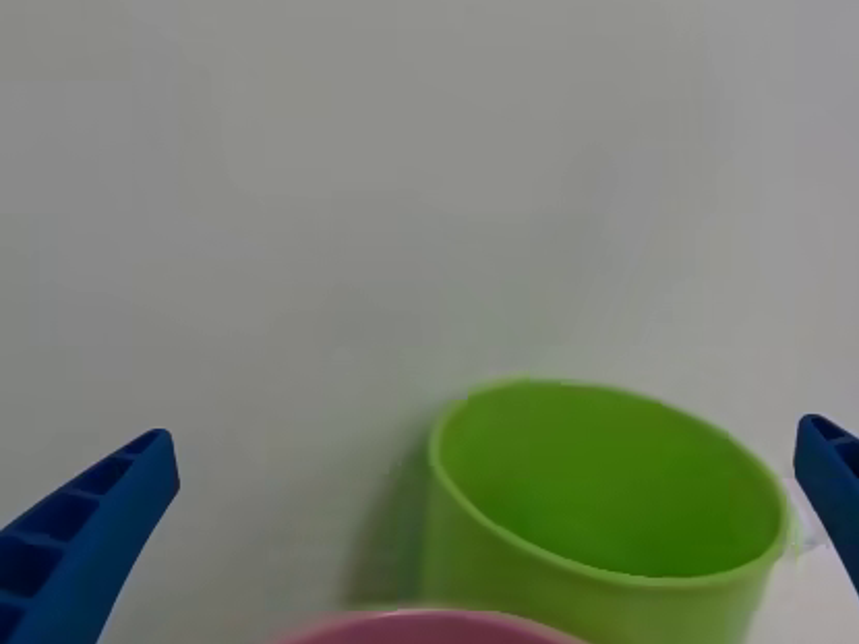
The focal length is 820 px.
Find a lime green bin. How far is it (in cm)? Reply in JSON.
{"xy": [599, 547], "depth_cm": 44.6}
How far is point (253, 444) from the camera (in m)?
0.36
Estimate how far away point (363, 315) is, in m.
0.37
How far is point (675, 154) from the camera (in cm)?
45.2
